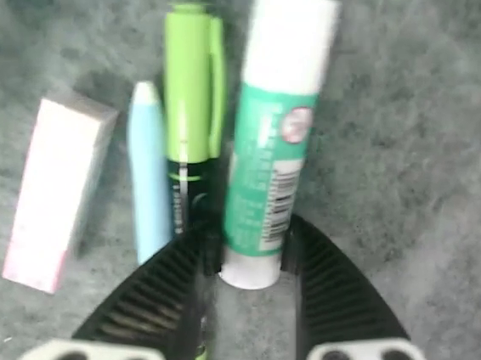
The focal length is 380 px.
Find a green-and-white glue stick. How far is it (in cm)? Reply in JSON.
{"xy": [274, 143], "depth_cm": 10.2}
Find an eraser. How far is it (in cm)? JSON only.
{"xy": [53, 194], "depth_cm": 10.8}
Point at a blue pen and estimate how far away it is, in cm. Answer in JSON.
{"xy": [149, 177], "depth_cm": 11.1}
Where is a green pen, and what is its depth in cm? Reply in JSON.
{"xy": [191, 92], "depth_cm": 10.2}
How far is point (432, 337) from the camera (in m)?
0.143
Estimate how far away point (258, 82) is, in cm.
9.8
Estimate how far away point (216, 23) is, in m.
0.097
